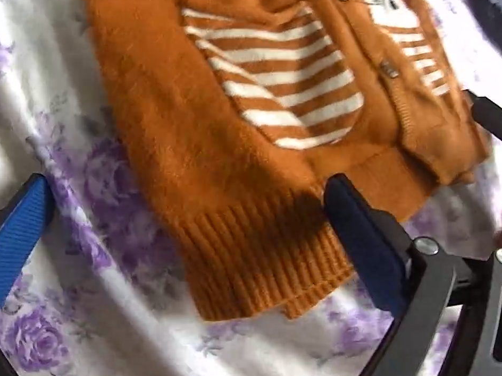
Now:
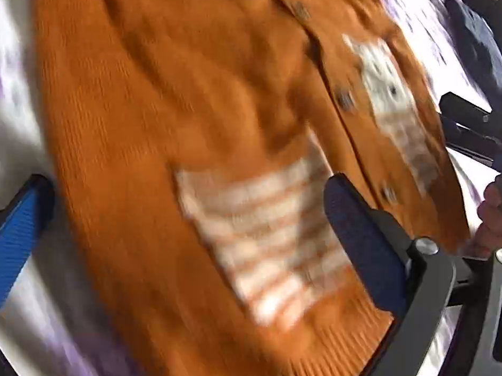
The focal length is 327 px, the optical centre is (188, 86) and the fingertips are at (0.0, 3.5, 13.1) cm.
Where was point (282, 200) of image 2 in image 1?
[280, 48]
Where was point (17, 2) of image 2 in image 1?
out of view
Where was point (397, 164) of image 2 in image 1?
[397, 53]
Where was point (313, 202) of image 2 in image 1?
[311, 56]
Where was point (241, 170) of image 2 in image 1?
[241, 19]
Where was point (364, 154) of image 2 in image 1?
[361, 36]
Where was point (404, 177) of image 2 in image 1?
[405, 64]
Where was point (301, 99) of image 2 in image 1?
out of view
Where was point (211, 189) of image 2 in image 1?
[214, 25]
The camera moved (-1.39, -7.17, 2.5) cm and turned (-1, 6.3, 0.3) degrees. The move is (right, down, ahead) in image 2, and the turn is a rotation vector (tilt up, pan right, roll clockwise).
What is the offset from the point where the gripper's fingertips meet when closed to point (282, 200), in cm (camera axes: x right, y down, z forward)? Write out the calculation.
In image 1: (280, 48)
Lens distortion: large, but it has little effect on this depth
Without the rotation = (280, 48) rotated by (1, -6.3, -0.3) degrees = (242, 43)
Shift in y = 43 − 200 = -157 px
Pixels from centre = 43 − 86 = -43 px
Depth = (focal length × move down − pixels from centre × move ahead) ÷ shift = (327 × (-7.17) − (-43) × 2.5) ÷ (-157) = (-2344.59 − (-107.5)) ÷ (-157) = -2237.09 ÷ (-157) = 14.2 cm
Right of the camera ≈ 4.4 cm
Down from the camera ≈ 5.4 cm
From the fingertips = (right, down, depth) − fingertips = (4.4, 5.4, 14.2) − (0.0, 3.5, 13.1) = (4.4, 1.9, 1.1) cm
Between the fingers? no
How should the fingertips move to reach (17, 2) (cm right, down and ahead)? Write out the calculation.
In image 1: out of view, so can't triangulate
Depth ≈ 13.3 cm
Right of the camera ≈ -7.9 cm
Down from the camera ≈ -3.8 cm
From the fingertips = (right, down, depth) − fingertips = (-7.9, -3.8, 13.3) − (0.0, 3.5, 13.1) = (-7.9, -7.3, 0.2) cm
Between the fingers? no
